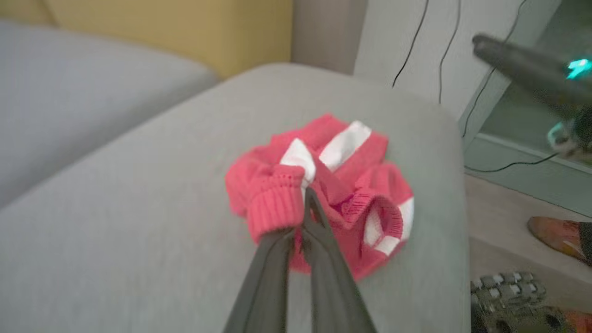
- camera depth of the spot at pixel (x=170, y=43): 69.4 cm
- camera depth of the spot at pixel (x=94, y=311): 15.7 cm
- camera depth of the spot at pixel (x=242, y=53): 66.5 cm
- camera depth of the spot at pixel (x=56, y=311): 15.5 cm
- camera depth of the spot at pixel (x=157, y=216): 21.3 cm
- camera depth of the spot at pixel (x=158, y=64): 56.4 cm
